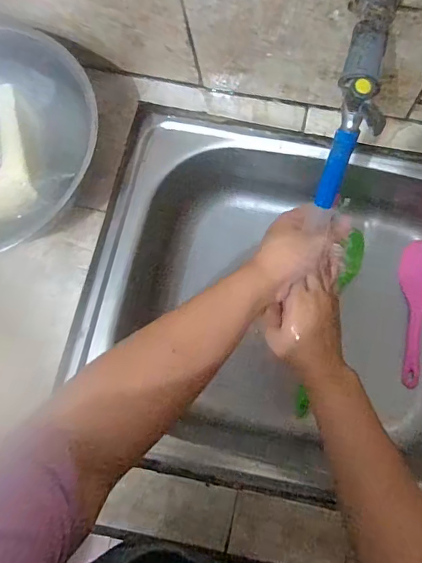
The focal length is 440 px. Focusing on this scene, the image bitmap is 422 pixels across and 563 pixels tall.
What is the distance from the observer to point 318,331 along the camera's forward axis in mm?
418

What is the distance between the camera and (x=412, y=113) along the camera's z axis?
0.473 m

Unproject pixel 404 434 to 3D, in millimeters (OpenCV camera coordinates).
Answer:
(250, 194, 563)

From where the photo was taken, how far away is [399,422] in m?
0.573

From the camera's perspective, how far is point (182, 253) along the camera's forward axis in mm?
608

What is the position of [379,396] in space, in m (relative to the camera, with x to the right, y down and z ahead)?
(0.234, 0.156, 0.603)

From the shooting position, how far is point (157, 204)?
0.549 metres

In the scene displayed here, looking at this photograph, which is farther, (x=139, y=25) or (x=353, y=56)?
(x=139, y=25)

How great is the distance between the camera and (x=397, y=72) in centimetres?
41.0

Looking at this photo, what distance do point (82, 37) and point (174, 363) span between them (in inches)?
15.12

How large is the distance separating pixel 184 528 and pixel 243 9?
0.496 metres

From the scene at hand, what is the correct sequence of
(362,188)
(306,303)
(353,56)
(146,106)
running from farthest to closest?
(362,188)
(146,106)
(306,303)
(353,56)

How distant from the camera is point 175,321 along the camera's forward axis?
36.7 cm

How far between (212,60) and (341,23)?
15.6 centimetres

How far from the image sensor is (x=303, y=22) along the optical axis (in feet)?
1.237

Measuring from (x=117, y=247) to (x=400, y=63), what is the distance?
1.221 ft

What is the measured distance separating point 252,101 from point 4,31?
0.282 m

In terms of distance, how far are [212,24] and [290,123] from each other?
15.7 centimetres

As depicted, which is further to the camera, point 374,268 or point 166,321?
point 374,268

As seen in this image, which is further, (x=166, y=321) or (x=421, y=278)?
(x=421, y=278)

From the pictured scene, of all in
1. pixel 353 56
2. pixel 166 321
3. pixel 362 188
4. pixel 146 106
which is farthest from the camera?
pixel 362 188

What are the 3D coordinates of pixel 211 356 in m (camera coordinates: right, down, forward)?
(0.002, 0.059, 0.374)

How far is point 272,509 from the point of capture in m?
0.449
